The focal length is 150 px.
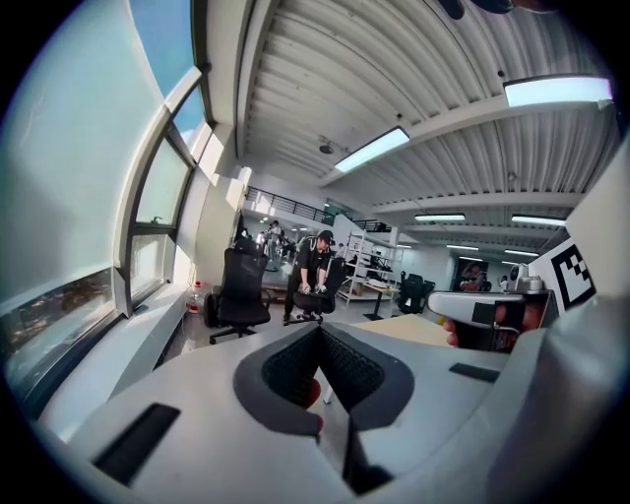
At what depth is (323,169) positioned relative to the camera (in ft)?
9.277

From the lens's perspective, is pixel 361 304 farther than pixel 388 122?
Yes

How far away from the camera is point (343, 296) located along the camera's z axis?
374.4 cm

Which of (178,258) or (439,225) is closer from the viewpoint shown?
(178,258)

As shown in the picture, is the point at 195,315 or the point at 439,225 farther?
the point at 439,225

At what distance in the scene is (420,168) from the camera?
75.16 inches

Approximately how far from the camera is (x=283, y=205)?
5.530m

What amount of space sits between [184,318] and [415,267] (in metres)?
6.247

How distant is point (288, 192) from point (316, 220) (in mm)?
1673

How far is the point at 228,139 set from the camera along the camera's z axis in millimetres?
1516

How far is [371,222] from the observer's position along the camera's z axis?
4990 millimetres

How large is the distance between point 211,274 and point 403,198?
3.949 metres

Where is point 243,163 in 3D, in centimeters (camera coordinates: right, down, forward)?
(-143.2, -172.5, 254.4)

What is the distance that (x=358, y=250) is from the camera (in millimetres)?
3704

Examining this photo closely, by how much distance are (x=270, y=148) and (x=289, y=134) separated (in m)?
0.619

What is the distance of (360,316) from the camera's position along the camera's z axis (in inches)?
113.67

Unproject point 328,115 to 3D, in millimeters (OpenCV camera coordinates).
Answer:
(152, -1638, 1434)

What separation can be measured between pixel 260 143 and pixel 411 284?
3926 millimetres

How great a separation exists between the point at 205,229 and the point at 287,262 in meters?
4.104

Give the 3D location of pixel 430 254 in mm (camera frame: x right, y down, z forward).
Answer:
(3996, 137, 4432)

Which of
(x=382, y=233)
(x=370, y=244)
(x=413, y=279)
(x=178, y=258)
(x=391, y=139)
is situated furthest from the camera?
(x=382, y=233)

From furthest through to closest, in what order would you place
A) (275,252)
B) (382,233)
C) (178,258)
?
(275,252) → (382,233) → (178,258)

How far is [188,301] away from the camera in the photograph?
1.348 metres
